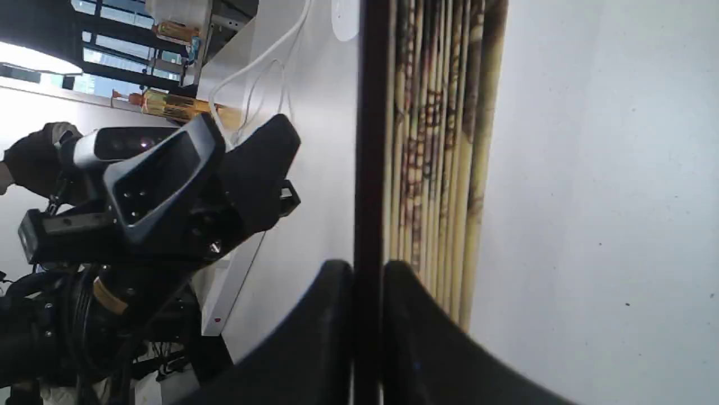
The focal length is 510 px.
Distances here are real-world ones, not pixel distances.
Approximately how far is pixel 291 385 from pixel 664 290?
168 millimetres

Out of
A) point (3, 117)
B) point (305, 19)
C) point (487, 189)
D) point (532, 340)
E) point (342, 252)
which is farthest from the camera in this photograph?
point (3, 117)

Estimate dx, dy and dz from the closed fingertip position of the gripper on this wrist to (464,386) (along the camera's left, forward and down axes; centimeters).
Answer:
(-1.3, -5.7, -0.3)

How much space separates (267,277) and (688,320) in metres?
0.558

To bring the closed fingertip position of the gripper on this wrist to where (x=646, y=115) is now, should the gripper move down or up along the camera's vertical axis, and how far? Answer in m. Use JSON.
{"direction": "up", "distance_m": 0.052}

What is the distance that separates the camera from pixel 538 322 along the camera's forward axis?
237 mm

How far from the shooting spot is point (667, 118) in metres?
0.191

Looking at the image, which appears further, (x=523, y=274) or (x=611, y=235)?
(x=523, y=274)

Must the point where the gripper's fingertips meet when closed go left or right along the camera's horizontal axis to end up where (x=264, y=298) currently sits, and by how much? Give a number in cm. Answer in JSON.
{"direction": "left", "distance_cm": 13.1}

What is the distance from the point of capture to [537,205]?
0.810 feet

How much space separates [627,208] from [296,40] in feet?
1.940

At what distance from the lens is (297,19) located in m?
0.729

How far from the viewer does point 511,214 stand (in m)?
0.263

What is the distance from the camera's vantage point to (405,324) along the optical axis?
8.7 cm

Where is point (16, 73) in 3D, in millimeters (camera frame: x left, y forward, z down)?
(2372, 3488, -682)

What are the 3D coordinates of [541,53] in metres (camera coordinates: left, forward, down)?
(-0.088, 0.254, -0.060)

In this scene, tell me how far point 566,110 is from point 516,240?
0.225 ft

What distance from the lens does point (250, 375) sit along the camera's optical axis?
0.222 ft

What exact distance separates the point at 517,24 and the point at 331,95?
293 millimetres

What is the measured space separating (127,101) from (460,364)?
1.696m

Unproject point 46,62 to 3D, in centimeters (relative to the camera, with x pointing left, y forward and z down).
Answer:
(196.3, 316.6, -68.8)

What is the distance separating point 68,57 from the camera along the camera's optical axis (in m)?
3.126

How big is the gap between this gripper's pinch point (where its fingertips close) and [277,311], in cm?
52.0

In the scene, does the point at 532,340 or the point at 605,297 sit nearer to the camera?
the point at 605,297

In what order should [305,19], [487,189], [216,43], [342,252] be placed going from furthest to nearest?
1. [216,43]
2. [305,19]
3. [342,252]
4. [487,189]

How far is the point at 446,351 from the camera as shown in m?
0.075
